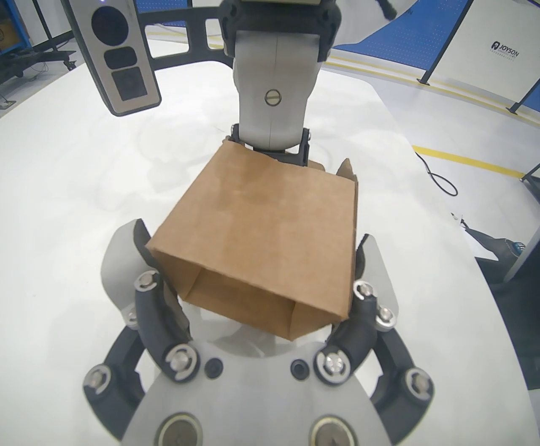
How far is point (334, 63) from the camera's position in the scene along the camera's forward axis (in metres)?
2.42

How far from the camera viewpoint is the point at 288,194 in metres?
0.10

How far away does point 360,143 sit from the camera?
0.30m

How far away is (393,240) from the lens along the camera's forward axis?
0.20 m

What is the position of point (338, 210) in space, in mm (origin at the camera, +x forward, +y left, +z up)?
(100, -40, 8)

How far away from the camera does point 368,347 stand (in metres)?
0.07

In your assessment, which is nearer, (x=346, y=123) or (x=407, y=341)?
(x=407, y=341)

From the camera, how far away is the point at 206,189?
0.10 metres

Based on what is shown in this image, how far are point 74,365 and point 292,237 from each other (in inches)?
5.83

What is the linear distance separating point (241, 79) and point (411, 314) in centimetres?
20.5

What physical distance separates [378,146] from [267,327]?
12.39 inches

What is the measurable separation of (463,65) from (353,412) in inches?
155.07

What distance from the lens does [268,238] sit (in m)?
0.09

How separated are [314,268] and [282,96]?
0.289 ft

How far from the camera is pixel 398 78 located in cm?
238.8

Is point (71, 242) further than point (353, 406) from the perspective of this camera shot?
Yes

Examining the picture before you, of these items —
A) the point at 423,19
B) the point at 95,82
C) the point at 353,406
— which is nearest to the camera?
the point at 353,406

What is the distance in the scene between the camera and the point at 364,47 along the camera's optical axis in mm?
2303

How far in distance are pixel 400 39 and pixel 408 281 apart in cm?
338.5

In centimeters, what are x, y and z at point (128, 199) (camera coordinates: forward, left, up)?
(18.4, 12.1, 2.5)

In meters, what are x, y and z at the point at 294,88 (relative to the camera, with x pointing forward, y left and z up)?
(0.100, -0.018, 0.070)

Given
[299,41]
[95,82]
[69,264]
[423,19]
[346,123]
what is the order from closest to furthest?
[299,41] < [95,82] < [69,264] < [346,123] < [423,19]

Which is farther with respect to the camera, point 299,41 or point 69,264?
point 69,264
